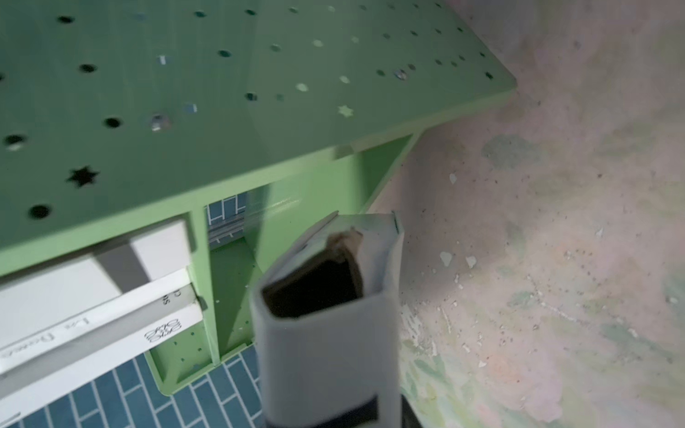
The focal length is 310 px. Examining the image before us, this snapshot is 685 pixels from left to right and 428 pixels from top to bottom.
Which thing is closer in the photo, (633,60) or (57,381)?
(57,381)

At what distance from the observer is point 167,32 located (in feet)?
0.522

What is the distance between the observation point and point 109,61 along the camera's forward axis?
0.454 ft

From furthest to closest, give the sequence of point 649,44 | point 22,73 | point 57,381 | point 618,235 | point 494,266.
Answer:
1. point 494,266
2. point 618,235
3. point 649,44
4. point 57,381
5. point 22,73

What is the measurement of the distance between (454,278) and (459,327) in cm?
7.2

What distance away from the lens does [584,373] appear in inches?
11.90

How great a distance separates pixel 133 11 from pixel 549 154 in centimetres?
30.4

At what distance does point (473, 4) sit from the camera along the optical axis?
0.923ft

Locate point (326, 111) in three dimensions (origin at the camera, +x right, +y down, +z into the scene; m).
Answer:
(-0.009, -0.051, 0.172)

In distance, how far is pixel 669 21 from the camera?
0.651 feet

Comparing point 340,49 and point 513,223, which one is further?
point 513,223

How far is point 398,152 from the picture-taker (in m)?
0.233

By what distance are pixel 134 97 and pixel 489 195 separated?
0.306 m

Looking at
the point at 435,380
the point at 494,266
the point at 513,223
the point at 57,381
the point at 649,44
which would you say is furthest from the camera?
the point at 435,380

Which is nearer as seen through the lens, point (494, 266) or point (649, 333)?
point (649, 333)

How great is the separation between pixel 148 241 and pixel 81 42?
8.9cm

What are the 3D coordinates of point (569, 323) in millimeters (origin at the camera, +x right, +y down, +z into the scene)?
(219, 99, 299)

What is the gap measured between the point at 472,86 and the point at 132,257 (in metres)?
0.242

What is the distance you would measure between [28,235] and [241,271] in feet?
1.798

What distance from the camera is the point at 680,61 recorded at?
7.85 inches

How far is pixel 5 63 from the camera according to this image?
0.121 m

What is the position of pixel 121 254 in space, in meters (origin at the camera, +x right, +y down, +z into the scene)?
(-0.088, 0.015, 0.121)

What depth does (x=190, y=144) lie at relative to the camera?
0.433 feet
